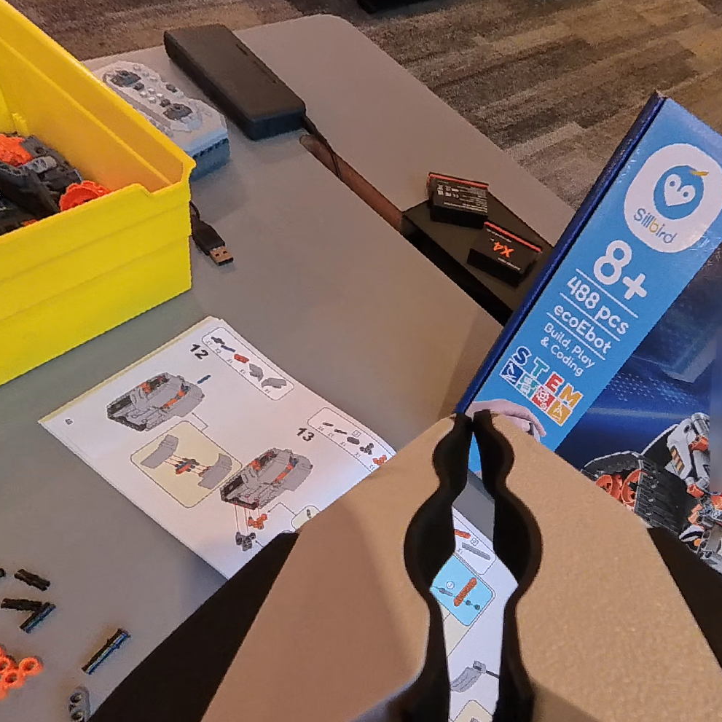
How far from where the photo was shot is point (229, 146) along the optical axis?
0.549 meters

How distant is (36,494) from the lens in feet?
1.189

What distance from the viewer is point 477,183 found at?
57.1cm

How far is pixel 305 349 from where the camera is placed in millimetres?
446

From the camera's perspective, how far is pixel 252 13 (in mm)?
2171

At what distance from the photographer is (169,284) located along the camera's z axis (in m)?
0.449

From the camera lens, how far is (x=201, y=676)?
0.235ft

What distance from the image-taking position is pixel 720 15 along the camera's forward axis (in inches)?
114.12

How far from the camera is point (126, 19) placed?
6.672 feet
